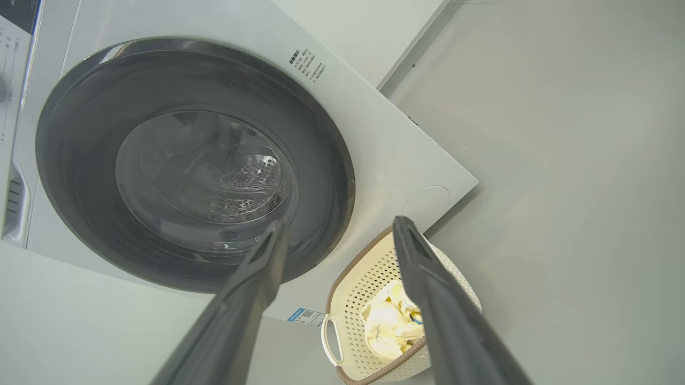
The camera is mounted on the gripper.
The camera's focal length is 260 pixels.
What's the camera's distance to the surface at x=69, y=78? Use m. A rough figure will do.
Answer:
0.30
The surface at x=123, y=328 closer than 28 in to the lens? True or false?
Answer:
false
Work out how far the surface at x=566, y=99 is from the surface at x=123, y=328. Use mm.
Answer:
1645
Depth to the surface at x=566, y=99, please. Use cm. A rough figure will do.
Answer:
53
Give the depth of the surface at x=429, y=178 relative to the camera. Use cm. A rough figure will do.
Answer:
53
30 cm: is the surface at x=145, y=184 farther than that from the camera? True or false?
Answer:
true
